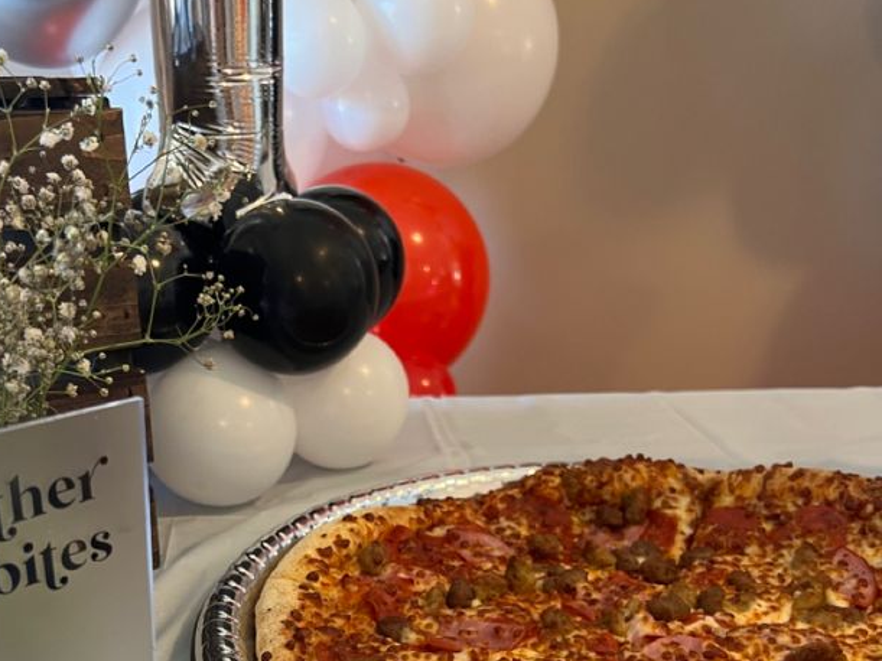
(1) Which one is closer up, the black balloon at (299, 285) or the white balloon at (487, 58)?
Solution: the black balloon
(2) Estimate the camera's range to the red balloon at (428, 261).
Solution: 4.9 feet
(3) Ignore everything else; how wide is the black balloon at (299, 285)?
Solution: 0.3 feet
